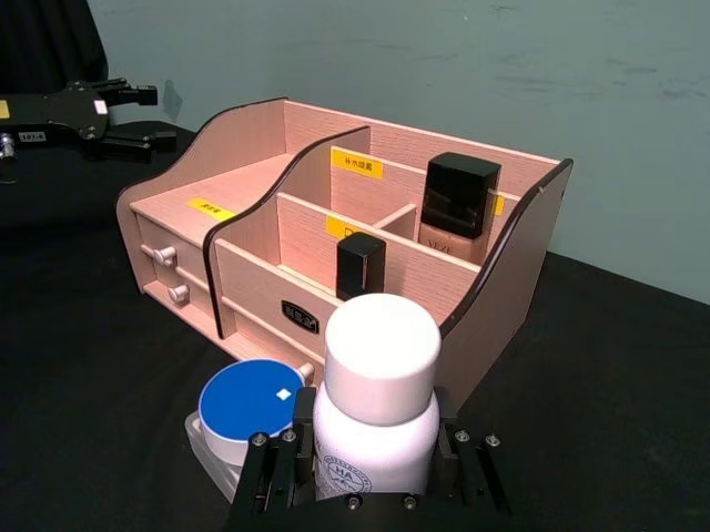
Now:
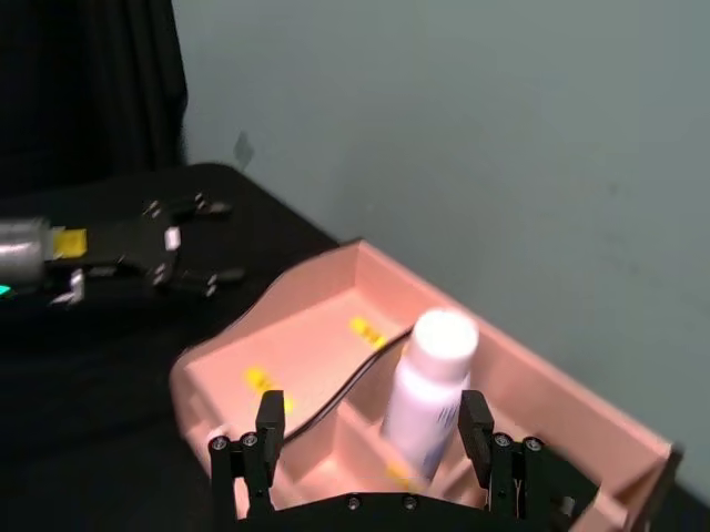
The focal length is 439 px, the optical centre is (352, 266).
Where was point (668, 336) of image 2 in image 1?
[567, 133]
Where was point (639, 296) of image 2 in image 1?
[537, 104]
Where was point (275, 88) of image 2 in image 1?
[190, 22]
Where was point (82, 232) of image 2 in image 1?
[2, 102]
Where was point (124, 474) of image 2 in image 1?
[86, 324]
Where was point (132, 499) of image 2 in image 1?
[96, 338]
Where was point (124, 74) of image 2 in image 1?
[33, 42]
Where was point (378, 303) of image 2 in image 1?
hidden
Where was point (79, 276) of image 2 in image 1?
[6, 138]
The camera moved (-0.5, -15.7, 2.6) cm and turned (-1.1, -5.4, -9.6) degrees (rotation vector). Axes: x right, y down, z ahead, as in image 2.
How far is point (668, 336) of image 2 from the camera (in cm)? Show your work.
In image 1: (567, 133)
Lens distortion: small
Without the rotation = (567, 133) rotated by (1.1, 5.4, 9.6) degrees = (644, 160)
Parallax in y = 160 - 336 = -176 px
Pixels from centre = 160 - 266 = -106 px
Depth = (focal length · move down - pixels from centre · move ahead) / parallax = (439 · (-15.7) - (-106) · 2.6) / (-176) = (-6892.3 - (-275.6)) / (-176) = -6616.7 / (-176) = 37.6 cm
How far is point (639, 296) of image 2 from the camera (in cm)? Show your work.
In image 1: (537, 104)
Lens distortion: small
Without the rotation = (537, 104) rotated by (1.1, 5.4, 9.6) degrees = (616, 125)
Parallax in y = 125 - 296 = -171 px
Pixels from centre = 125 - 266 = -141 px
Depth = (focal length · move down - pixels from centre · move ahead) / parallax = (439 · (-15.7) - (-141) · 2.6) / (-171) = (-6892.3 - (-366.6)) / (-171) = -6525.7 / (-171) = 38.2 cm
